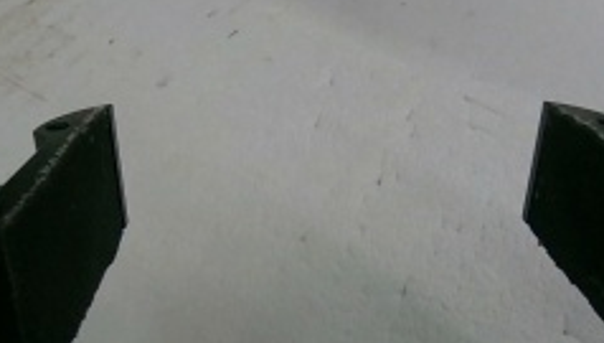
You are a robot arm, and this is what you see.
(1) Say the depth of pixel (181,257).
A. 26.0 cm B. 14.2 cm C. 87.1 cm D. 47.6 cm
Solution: B. 14.2 cm
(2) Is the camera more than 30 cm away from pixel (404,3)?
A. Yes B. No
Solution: B. No
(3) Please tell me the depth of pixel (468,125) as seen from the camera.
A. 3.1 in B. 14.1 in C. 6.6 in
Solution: C. 6.6 in
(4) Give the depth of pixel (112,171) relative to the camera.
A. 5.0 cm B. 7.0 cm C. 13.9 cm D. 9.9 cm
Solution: D. 9.9 cm
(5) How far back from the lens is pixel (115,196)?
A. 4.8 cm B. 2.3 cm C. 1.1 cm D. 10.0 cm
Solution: D. 10.0 cm
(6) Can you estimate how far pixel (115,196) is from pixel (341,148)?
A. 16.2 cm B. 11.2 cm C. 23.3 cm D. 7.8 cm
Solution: D. 7.8 cm
